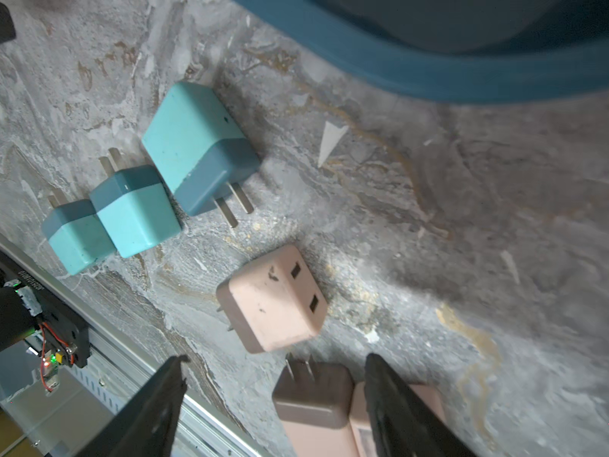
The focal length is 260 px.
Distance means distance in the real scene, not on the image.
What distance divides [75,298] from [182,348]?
149mm

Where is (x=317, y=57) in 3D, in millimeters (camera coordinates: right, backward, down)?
(5, -107, -66)

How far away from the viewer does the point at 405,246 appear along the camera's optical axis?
11.9 cm

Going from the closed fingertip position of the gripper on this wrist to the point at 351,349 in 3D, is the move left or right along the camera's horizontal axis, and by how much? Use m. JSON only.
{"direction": "right", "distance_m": 0.035}

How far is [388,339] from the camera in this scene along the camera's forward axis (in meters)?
0.135

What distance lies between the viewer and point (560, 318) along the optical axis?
4.25 inches

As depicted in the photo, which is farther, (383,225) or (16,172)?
(16,172)

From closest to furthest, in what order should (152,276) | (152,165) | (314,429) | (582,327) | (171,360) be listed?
(171,360) → (582,327) → (314,429) → (152,165) → (152,276)

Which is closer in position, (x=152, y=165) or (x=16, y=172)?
(x=152, y=165)

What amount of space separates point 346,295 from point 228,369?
117 mm

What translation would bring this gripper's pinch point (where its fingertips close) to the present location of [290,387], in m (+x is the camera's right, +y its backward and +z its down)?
(0.001, -0.048, 0.033)

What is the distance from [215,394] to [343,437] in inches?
4.88

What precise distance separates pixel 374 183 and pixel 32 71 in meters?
0.255

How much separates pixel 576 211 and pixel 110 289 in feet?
0.982

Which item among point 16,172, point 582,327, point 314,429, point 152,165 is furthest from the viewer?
point 16,172

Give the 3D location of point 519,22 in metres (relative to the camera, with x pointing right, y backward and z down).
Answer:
(0.066, -0.086, -0.059)

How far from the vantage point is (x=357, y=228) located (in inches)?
4.87

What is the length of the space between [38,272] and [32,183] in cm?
11.3

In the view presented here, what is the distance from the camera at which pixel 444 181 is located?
0.348 feet

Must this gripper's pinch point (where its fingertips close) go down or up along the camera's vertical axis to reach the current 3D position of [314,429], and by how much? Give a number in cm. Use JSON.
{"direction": "down", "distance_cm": 4.8}

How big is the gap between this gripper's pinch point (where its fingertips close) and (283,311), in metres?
0.027

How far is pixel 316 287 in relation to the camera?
13.5cm

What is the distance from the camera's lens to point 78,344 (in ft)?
0.831

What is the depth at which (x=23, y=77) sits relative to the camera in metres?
0.175

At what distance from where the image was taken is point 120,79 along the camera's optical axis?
145 mm

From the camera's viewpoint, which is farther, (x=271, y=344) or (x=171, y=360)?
(x=271, y=344)

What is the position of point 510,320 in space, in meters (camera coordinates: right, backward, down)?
(0.083, -0.114, 0.035)
